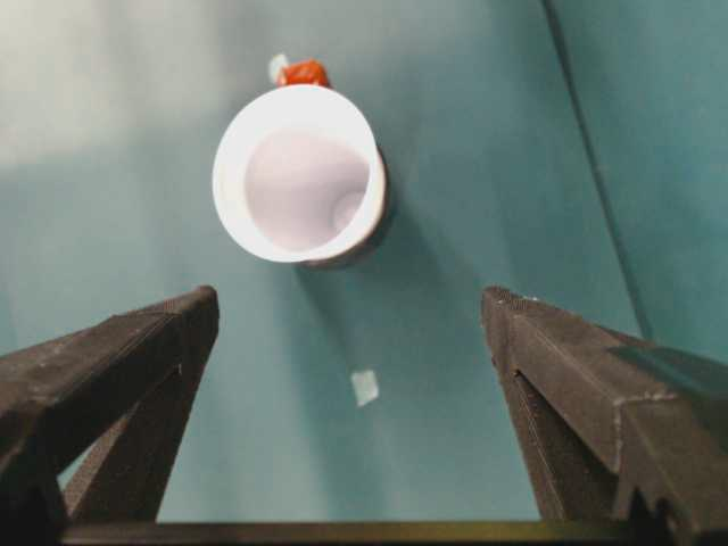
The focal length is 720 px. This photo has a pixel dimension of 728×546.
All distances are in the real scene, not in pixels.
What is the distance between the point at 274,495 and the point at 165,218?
0.548ft

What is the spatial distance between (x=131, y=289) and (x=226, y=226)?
11.4cm

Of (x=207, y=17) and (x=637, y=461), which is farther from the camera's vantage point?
(x=207, y=17)

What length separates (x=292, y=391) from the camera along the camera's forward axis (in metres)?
0.392

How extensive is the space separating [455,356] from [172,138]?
20.3 centimetres

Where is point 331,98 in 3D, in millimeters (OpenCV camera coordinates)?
(-21, -91, 312)

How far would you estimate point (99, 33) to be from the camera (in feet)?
1.361

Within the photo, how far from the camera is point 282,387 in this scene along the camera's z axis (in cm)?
39.2

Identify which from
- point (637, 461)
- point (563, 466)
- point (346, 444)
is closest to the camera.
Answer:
point (637, 461)

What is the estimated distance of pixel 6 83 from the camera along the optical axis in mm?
417

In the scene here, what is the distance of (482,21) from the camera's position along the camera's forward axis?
15.66 inches

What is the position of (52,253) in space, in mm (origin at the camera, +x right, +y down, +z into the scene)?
(-188, -31, 408)

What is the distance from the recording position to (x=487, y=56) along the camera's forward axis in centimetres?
39.6

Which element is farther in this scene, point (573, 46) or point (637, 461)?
point (573, 46)

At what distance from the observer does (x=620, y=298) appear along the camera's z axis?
15.06 inches

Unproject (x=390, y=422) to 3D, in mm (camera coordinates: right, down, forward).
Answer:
(7, 63, 387)

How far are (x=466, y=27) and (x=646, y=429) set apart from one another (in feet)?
1.232

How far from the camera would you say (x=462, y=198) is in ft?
1.286

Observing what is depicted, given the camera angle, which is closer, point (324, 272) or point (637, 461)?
point (637, 461)

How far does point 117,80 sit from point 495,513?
32.6 centimetres

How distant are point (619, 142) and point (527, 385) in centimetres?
31.7

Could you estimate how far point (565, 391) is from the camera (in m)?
0.084

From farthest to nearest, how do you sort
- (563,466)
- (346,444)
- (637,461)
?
1. (346,444)
2. (563,466)
3. (637,461)
